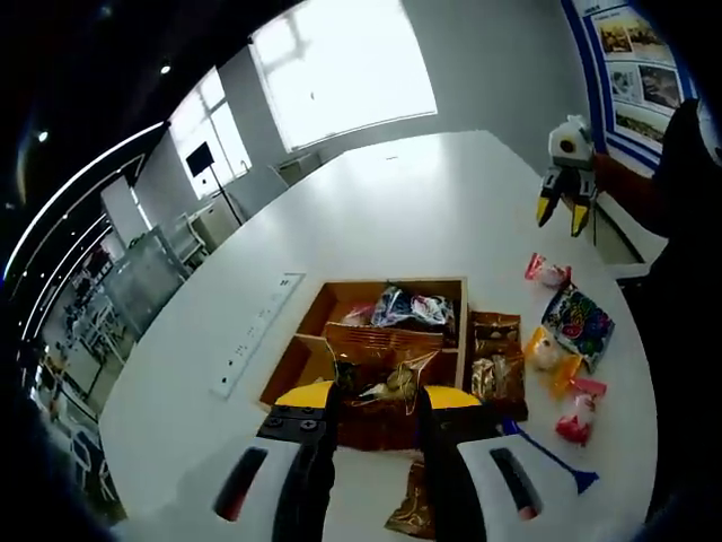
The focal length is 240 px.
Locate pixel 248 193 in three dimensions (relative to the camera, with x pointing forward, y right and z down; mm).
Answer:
(1319, -814, -524)

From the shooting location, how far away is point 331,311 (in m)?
0.345

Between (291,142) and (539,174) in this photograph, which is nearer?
(539,174)

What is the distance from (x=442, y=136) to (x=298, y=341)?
1.564 m

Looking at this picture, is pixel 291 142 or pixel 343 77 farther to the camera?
pixel 291 142

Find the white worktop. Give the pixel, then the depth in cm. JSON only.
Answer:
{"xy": [384, 203], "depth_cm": 62.4}

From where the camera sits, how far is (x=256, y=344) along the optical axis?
1.115 feet

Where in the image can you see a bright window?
(344,68)

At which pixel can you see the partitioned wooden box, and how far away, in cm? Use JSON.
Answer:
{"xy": [339, 307], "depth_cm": 34.9}

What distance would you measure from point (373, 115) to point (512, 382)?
245.0 centimetres

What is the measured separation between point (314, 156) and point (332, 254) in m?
2.209

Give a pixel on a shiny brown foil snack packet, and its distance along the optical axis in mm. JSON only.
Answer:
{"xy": [380, 382], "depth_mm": 111}

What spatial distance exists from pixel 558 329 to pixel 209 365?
0.528 meters

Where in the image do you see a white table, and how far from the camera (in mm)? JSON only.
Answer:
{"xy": [406, 203], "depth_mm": 584}

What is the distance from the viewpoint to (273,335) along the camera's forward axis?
34.7 cm

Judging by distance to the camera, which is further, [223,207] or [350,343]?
[223,207]

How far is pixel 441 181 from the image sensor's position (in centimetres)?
65.6

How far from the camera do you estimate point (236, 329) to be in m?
0.387

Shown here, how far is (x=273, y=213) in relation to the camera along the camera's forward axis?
896mm

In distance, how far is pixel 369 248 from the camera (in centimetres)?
46.3

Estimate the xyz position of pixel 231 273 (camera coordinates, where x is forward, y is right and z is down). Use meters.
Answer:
(0.578, -0.399, -0.002)

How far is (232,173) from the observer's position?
2.740 meters
